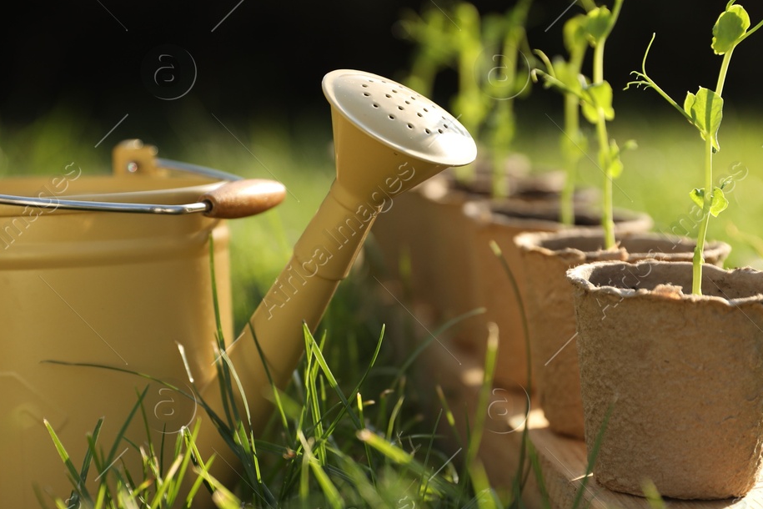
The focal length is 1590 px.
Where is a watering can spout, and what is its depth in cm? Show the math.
Location: (346, 214)
Endpoints: (245, 390), (415, 93)
Size in pixels = √((415 - 245)² + (390 - 93)²) = 342 px
True size ≈ 12.0 cm
Distance = focal length × true size / size in pixels = 1590 × 12.0 / 342 = 55.8 cm
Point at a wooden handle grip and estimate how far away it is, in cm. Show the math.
Location: (243, 197)
Endpoints: (201, 200), (283, 192)
Size in pixels = √((283 - 201)² + (200 - 192)²) = 82 px
True size ≈ 3.0 cm
Distance = focal length × true size / size in pixels = 1590 × 3.0 / 82 = 58.2 cm
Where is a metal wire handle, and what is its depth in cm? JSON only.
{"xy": [90, 204], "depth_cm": 55.0}
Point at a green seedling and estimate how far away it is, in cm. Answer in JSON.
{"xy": [710, 110], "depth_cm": 51.4}
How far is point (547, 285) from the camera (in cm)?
60.4
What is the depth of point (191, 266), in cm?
59.4
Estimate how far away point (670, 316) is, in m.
0.507
